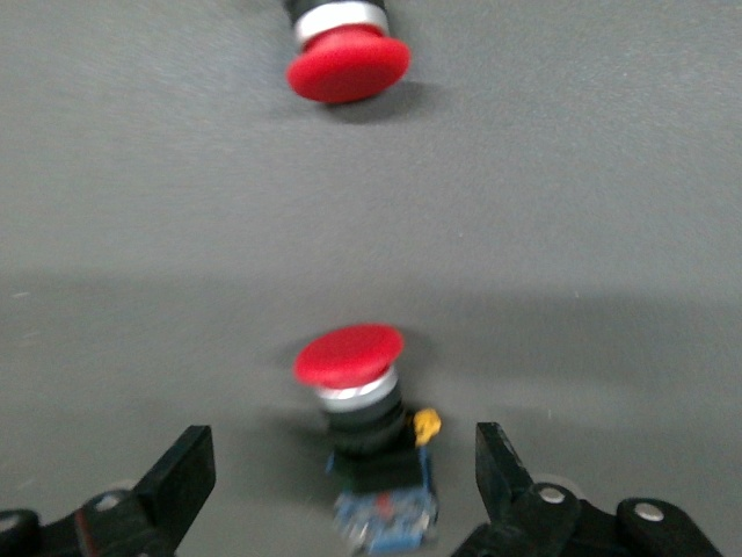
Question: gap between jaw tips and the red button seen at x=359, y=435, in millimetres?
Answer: 16

